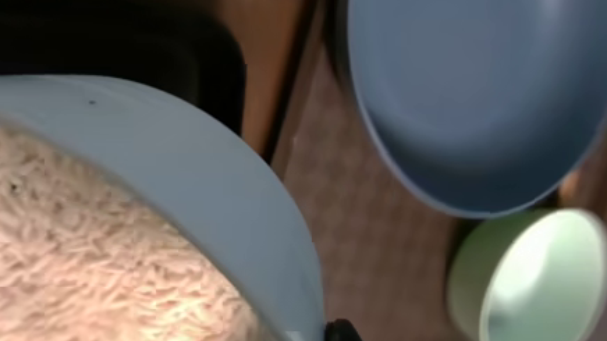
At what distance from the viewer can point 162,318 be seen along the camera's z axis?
121 millimetres

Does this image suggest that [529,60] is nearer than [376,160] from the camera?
No

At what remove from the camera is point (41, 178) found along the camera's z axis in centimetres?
10.9

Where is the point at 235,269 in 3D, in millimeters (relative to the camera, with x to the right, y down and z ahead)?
(-10, 14, 65)

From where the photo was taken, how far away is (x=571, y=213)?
0.289 m

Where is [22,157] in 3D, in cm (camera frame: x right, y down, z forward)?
(-6.6, -0.3, 10.7)

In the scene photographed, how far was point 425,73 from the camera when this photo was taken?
0.269 meters

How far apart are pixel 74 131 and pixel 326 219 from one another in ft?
0.669

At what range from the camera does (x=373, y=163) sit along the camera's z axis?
0.270m

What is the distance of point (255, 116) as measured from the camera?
0.234 m

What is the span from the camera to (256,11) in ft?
0.738

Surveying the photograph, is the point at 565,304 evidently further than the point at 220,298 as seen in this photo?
Yes

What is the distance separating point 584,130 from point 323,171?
168mm

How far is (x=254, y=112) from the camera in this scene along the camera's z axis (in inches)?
9.20

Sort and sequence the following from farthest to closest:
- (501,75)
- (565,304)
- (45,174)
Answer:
(565,304), (501,75), (45,174)

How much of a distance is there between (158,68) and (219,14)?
3.9cm

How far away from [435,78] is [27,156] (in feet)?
0.741

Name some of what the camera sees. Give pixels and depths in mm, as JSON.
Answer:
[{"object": "rice", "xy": [75, 272], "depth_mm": 116}]
